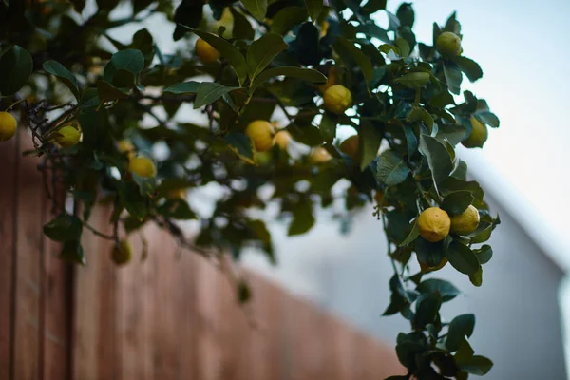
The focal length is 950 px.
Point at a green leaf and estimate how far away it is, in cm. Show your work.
Position in the image: (289, 74)
Edges: (256, 78), (325, 76)
Size in pixels = √((325 - 256)² + (78 - 76)²) = 69 px
Physical size ≈ 10.6 cm
Depth = focal length × physical size / size in pixels = 950 × 10.6 / 69 = 145.9 cm
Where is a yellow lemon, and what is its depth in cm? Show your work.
Position in the image: (434, 224)
Edges: (433, 207), (434, 242)
Size in pixels = √((434 - 433)² + (242 - 207)²) = 35 px
Physical size ≈ 5.2 cm
Depth = focal length × physical size / size in pixels = 950 × 5.2 / 35 = 141.1 cm
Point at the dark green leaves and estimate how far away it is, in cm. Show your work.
Position in the image: (226, 53)
Edges: (196, 29), (246, 78)
Size in pixels = √((246 - 196)² + (78 - 29)²) = 70 px
Physical size ≈ 10.7 cm
Depth = focal length × physical size / size in pixels = 950 × 10.7 / 70 = 145.2 cm
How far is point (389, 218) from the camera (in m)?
1.582
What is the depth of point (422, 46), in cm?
161.7
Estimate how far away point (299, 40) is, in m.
1.589
